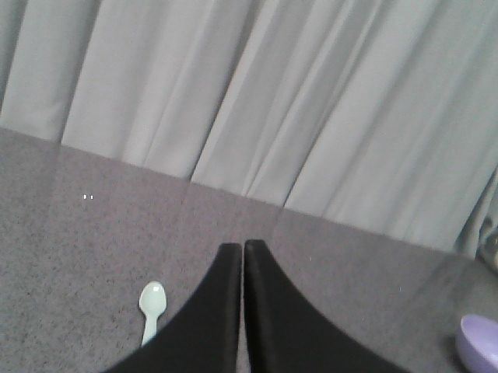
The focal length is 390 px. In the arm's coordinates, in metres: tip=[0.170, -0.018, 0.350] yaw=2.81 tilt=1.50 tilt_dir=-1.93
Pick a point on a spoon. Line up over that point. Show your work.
Spoon: pixel (152, 297)
Going straight down, the gripper lands: below the image
Error right in the image ≈ 0.004 m
Error up in the image ≈ 0.265 m
Image right, in the arm's axes = (cos(yaw), sin(yaw)) = (cos(2.81), sin(2.81)) = (-0.946, 0.326)
Image up, in the arm's axes = (-sin(yaw), cos(yaw)) = (-0.326, -0.946)
Move = error right · image right + error up · image up = 0.004 · (-0.946, 0.326) + 0.265 · (-0.326, -0.946) = (-0.090, -0.249) m
Goal = tip + move = (0.170, -0.018) + (-0.090, -0.249) = (0.080, -0.267) m
Distance to move = √((-0.090)² + (-0.249)²) = 0.265 m
Lined up before the move (within 0.02 m)? 0.265 ≥ 0.02, so no
